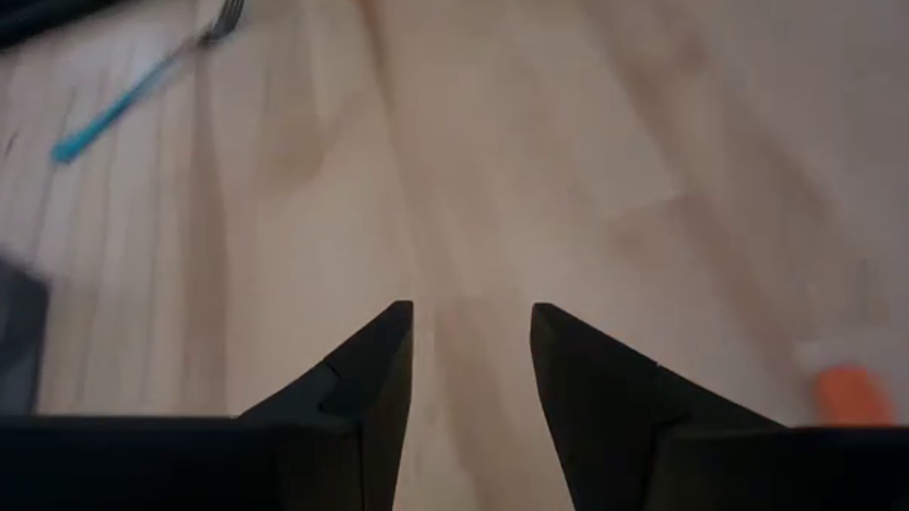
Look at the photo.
How far ahead of the fingertips is the blue-handled fork at [75, 143], measured along the gripper's pointing direction? Roughly is fine. Tell me briefly. Answer: Roughly 27 cm ahead of the tips.
Gripper needs to face the blue-handled fork at [75, 143]. What's the shift across and up/down? Roughly is fine. Answer in a sentence. Answer: The move is 28 cm to the left and 0 cm up.
